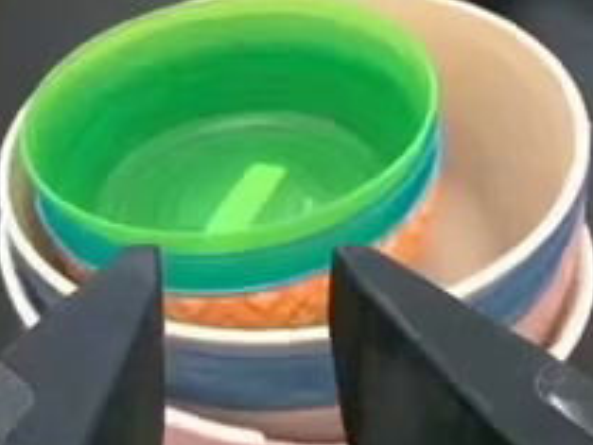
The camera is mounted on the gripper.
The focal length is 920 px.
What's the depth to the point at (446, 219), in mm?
309 millimeters, roughly.

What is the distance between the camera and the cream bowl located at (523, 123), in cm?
28.4 centimeters.

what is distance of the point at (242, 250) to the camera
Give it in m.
Its depth is about 0.217 meters.

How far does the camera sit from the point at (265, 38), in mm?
Approximately 297 millimeters.

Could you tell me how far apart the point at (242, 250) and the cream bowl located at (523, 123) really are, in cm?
About 11.1 centimeters.

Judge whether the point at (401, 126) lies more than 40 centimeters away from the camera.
No

